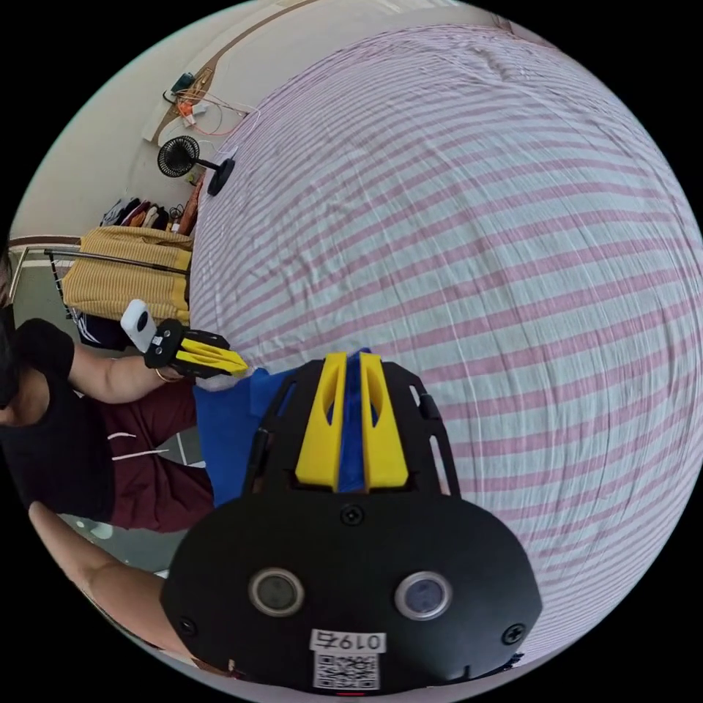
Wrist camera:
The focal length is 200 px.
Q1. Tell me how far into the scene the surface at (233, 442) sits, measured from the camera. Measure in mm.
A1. Roughly 414 millimetres.

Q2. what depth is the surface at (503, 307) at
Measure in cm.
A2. 16.0 centimetres.

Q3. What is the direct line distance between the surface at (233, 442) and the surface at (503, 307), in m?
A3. Around 0.556 metres.

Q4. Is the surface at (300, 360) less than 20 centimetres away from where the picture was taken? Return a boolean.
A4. False

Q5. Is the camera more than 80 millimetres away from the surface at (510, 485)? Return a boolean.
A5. True

